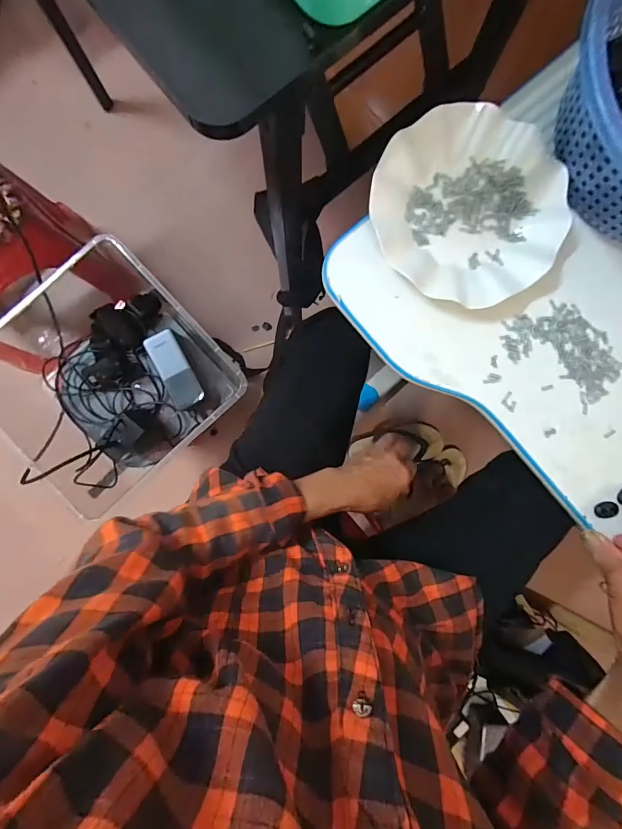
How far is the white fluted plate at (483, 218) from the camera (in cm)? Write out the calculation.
Edges: (472, 103), (473, 310)
Physical size ≈ 20.0 cm
Apparent size = √((473 − 472)² + (310 − 103)²) = 207 px
Focal length ≈ 390 px
Depth = focal length × physical size ÷ apparent size = 390 × 20.0 ÷ 207 = 37.7 cm
